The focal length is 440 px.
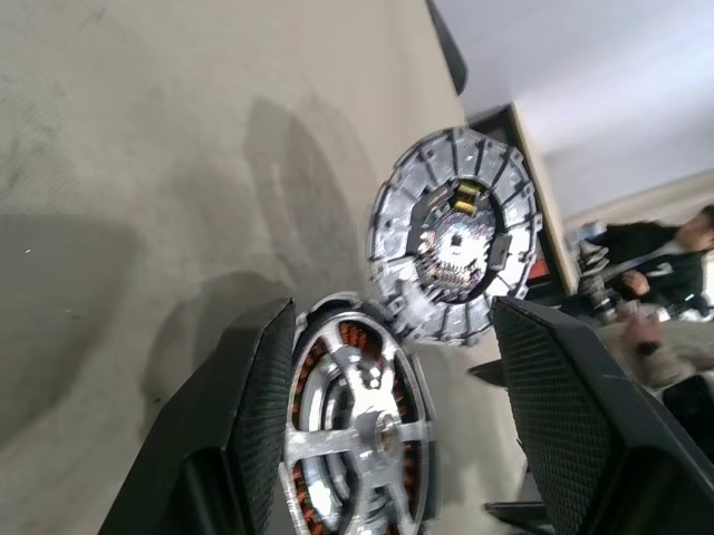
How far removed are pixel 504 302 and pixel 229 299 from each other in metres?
0.076

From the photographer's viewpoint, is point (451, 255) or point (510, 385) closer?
point (510, 385)

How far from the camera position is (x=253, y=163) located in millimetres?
156

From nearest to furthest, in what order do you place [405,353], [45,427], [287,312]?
[45,427], [287,312], [405,353]

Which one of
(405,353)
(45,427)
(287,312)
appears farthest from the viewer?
(405,353)

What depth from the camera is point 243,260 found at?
138mm

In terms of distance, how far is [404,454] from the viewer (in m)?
0.159

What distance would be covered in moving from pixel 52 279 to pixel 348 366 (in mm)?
85

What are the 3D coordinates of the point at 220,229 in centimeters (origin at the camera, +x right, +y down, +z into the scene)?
(-4.1, -1.2, 13.3)

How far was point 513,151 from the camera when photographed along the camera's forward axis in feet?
0.593

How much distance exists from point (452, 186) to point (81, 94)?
0.126 metres

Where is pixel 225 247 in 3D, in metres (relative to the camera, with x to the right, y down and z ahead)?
(-0.039, -0.006, 0.132)

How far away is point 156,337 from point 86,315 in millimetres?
17

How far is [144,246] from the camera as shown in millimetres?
107

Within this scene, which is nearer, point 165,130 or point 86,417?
point 86,417

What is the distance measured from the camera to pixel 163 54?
0.130m

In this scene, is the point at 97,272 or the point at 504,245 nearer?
the point at 97,272

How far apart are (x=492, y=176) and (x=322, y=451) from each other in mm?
123

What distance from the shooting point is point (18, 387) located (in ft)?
0.255

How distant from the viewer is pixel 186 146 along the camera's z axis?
129 mm

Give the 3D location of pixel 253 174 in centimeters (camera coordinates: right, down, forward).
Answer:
(-3.6, -3.3, 15.5)

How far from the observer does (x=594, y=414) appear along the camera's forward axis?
64 millimetres

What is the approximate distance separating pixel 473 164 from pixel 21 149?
0.475 feet
